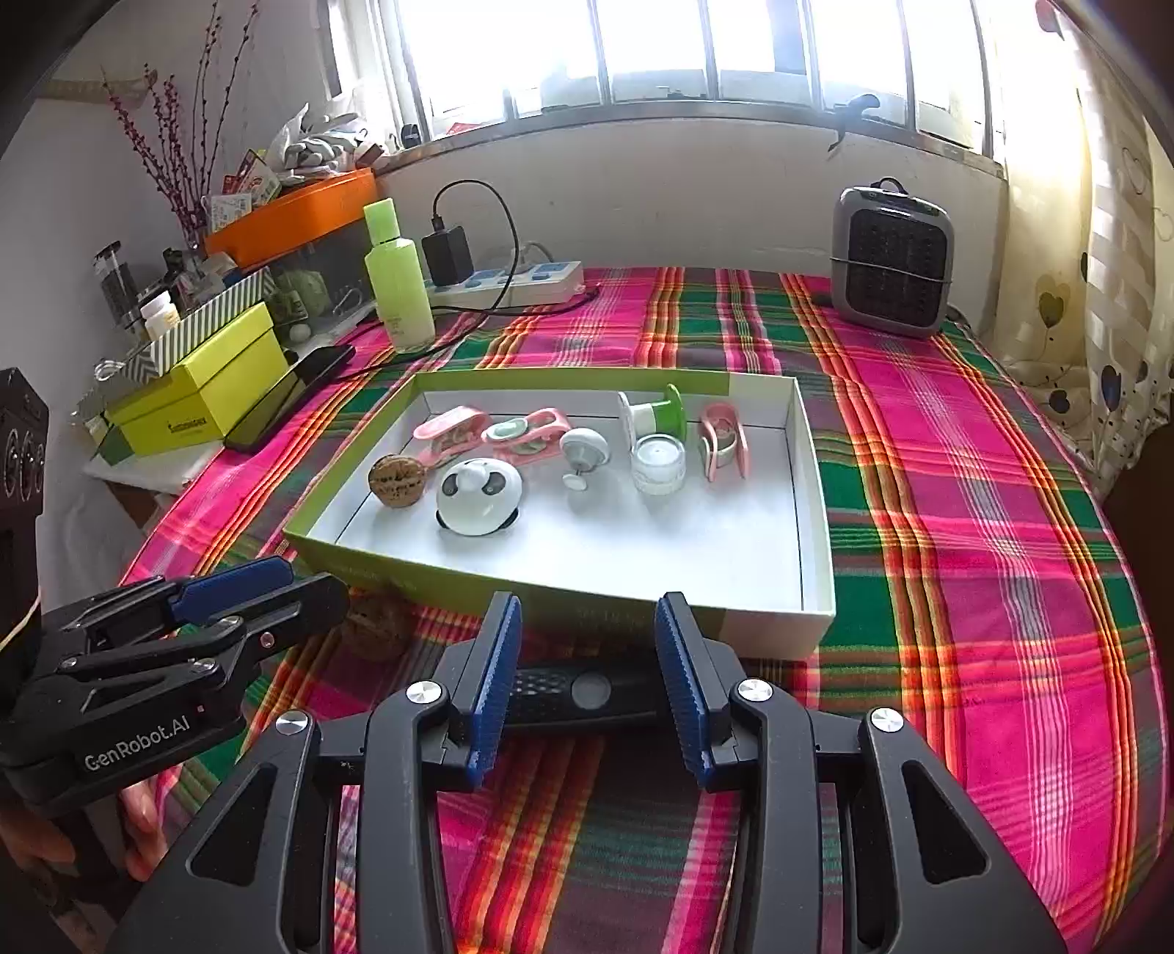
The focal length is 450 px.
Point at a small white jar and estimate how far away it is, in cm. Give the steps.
Pixel: (659, 461)
Opposite edges: (658, 433), (658, 496)
Size in pixels = 496 - 433 = 63 px
Real size ~ 3.2 cm
Depth = focal length * real size / size in pixels = 450 * 3.2 / 63 = 22.9 cm
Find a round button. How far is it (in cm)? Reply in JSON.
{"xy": [593, 693], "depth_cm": 13.6}
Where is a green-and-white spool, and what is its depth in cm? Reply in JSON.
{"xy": [657, 419], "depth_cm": 23.1}
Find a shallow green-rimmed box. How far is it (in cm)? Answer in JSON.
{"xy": [815, 514], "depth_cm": 16.7}
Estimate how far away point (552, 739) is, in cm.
14.5
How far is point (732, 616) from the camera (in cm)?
13.6
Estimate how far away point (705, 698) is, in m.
0.076
